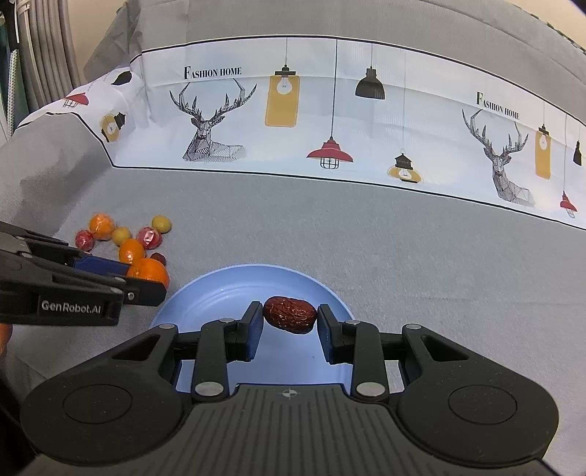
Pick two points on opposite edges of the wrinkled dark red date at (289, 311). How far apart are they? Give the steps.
Physical span: about 1.7 cm
Edges: (284, 329), (294, 298)
Apparent span = sqrt((294 - 284)^2 + (329 - 298)^2) = 33 px
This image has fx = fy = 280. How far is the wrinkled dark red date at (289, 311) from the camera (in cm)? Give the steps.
Depth = focal length * physical span / apparent span = 280 * 1.7 / 33 = 14.4 cm
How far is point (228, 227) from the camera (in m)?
0.361
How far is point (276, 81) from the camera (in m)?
0.470
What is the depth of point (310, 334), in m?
0.253
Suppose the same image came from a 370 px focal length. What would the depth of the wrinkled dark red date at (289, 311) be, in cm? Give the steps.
Depth = focal length * physical span / apparent span = 370 * 1.7 / 33 = 19.1 cm
